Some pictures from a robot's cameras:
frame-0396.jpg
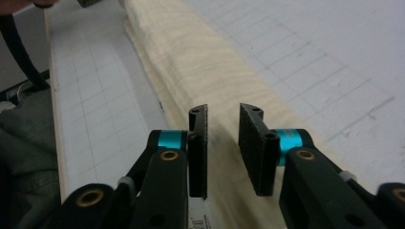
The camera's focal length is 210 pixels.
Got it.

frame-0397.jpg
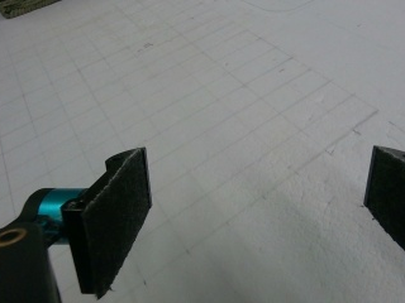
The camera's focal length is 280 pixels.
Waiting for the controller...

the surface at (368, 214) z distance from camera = 12.7 centimetres.
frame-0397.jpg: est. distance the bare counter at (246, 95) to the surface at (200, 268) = 11.8 centimetres.
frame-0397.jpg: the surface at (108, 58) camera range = 25.5 centimetres.
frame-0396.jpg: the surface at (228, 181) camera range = 11.3 centimetres.
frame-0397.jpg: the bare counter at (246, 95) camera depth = 19.3 centimetres.
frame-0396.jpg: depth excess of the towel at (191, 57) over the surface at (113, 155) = 2.6 centimetres.
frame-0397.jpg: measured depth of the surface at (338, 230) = 12.5 centimetres.
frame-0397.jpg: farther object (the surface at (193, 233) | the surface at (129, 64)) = The surface at (129, 64).
